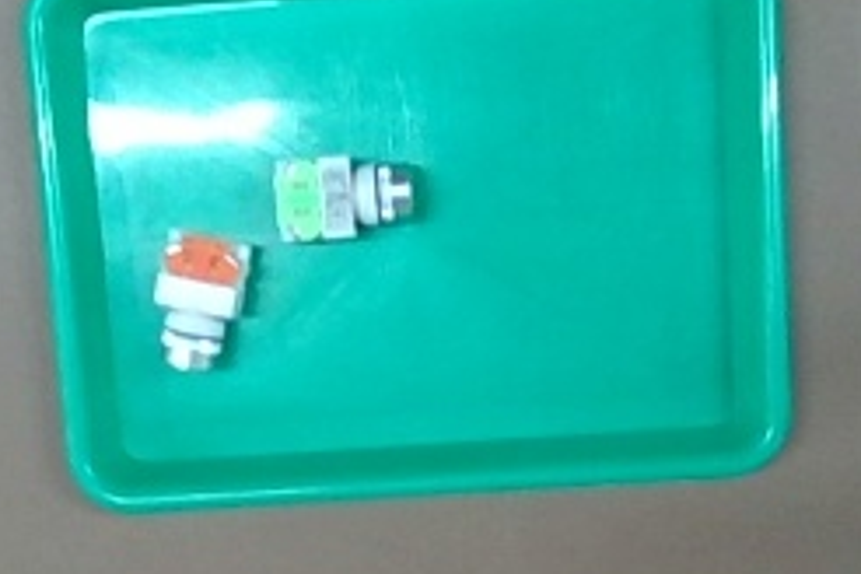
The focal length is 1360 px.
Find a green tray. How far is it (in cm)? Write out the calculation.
Position in the image: (572, 323)
Endpoints: (48, 240), (778, 190)
Size in the image = √((778 − 48)² + (240 − 190)²) = 732 px
True size ≈ 33.5 cm
Depth = focal length × true size ÷ size in the image = 1360 × 33.5 ÷ 732 = 62.2 cm
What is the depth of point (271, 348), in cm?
65.1
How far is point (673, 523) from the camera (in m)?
0.660
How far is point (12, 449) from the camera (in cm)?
66.0
